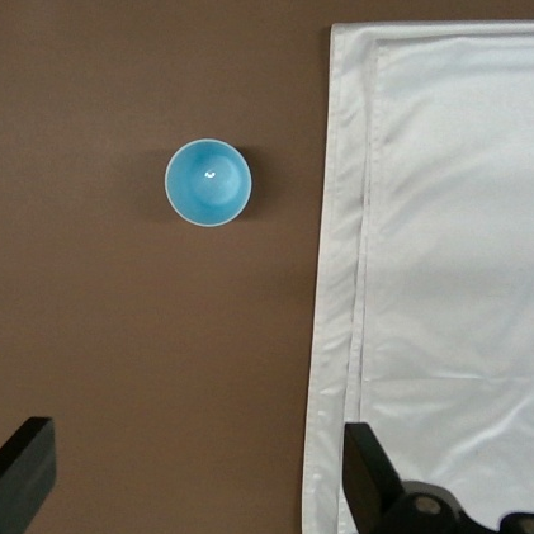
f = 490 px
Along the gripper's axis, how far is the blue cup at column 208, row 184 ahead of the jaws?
362 mm
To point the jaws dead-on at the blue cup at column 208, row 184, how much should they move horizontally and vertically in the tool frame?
left: 14 mm / up: 109 mm
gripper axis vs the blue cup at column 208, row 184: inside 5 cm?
no
